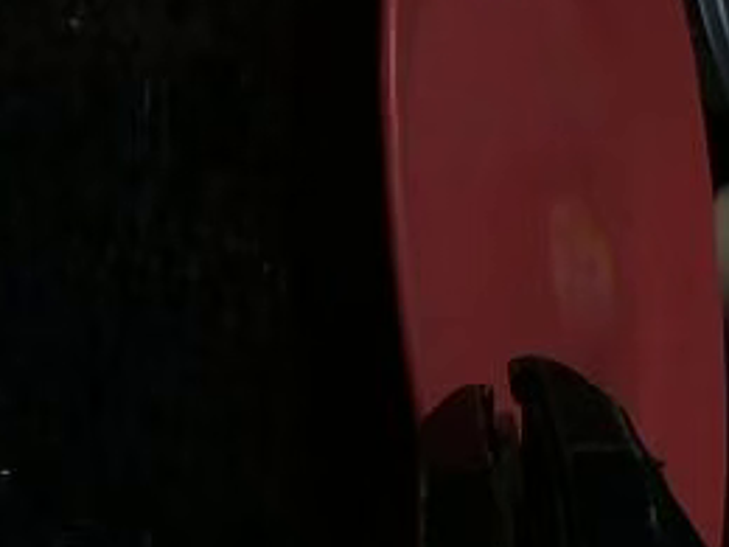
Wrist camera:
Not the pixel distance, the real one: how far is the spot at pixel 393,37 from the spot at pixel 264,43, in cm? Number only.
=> 2.2
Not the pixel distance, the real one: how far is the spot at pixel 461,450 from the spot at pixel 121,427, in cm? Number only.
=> 4.8
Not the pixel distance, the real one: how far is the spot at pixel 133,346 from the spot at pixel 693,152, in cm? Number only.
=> 24.1
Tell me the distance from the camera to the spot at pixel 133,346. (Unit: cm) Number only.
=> 13.2
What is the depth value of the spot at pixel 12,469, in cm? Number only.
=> 11.4
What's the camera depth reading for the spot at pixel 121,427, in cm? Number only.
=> 12.8
